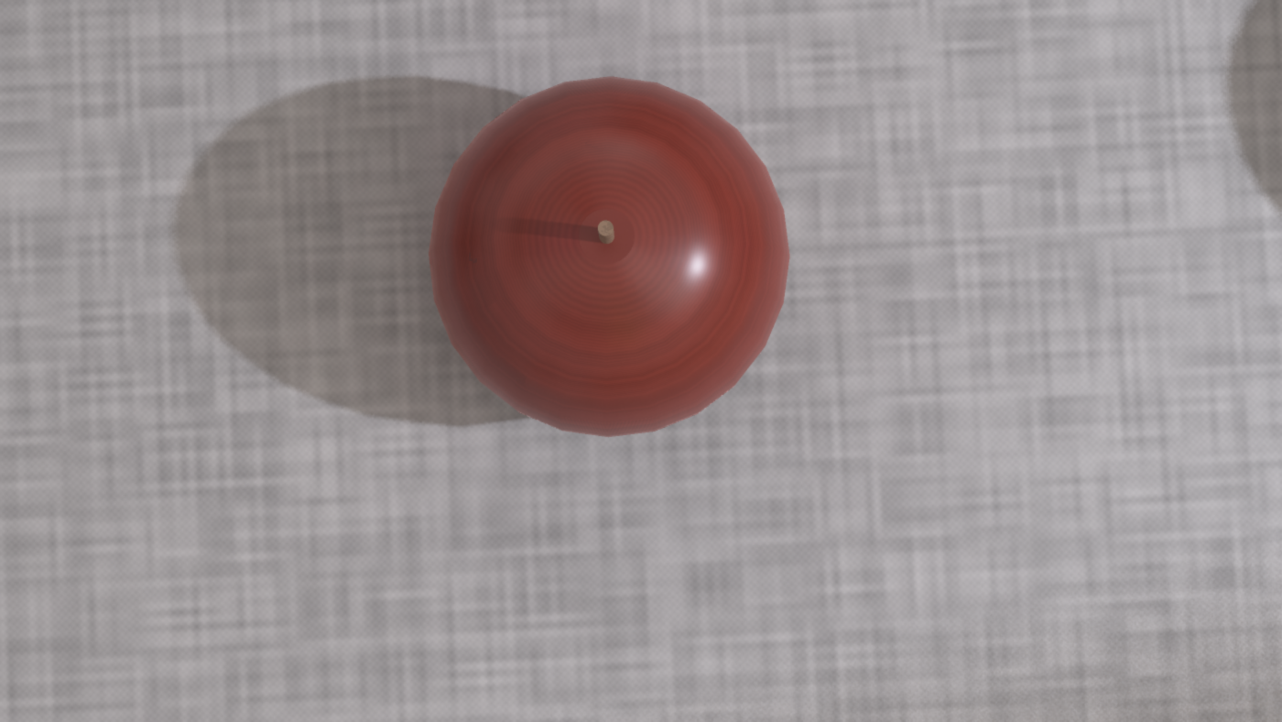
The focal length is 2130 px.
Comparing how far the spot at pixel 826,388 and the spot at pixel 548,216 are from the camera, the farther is the spot at pixel 826,388.
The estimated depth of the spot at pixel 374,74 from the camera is 41 centimetres.
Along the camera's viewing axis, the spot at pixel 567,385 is 36 centimetres out.
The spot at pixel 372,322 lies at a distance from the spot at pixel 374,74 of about 5 centimetres.
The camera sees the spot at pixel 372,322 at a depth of 41 centimetres.
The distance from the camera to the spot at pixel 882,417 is 41 centimetres.
